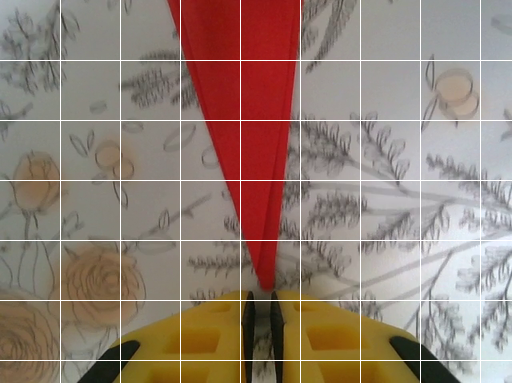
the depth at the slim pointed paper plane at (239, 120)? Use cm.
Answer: approximately 9.0 centimetres
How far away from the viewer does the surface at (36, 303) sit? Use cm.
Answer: approximately 10.2 centimetres
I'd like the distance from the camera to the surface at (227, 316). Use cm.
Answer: approximately 7.3 centimetres
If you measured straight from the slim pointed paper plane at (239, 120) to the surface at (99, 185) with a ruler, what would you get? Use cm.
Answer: approximately 4.8 centimetres
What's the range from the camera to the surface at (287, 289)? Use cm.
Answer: approximately 9.3 centimetres
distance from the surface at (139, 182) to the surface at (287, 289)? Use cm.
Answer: approximately 5.5 centimetres
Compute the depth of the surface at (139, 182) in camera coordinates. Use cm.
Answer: approximately 9.5 centimetres
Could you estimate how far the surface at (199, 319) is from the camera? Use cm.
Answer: approximately 7.2 centimetres
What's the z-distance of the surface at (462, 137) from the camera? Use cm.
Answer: approximately 8.5 centimetres
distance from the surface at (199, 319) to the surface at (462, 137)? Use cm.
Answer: approximately 8.4 centimetres
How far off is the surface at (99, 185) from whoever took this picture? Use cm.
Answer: approximately 9.6 centimetres
